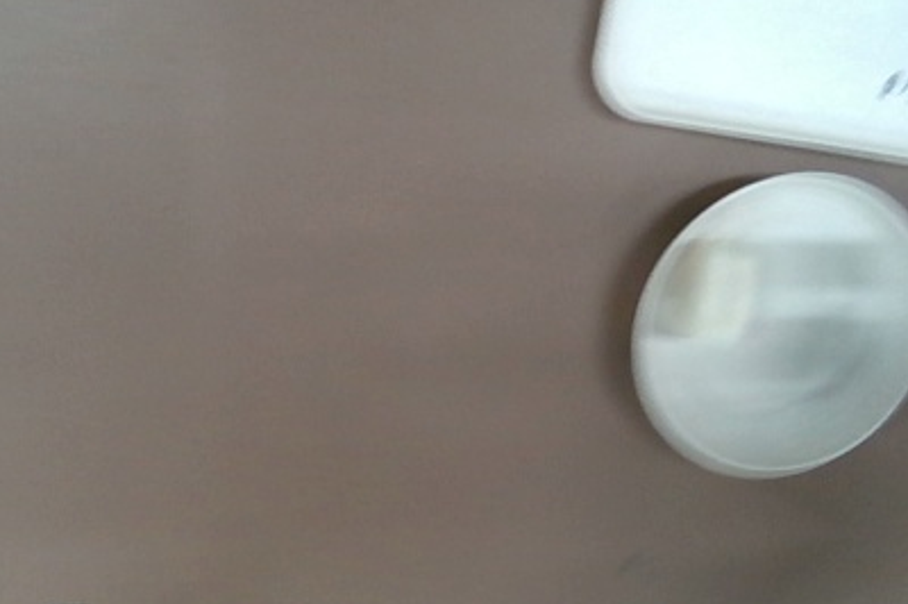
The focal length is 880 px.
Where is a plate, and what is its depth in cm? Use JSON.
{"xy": [806, 346], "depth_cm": 59.0}
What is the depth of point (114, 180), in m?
0.521
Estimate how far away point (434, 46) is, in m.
0.518
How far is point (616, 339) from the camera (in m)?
0.578
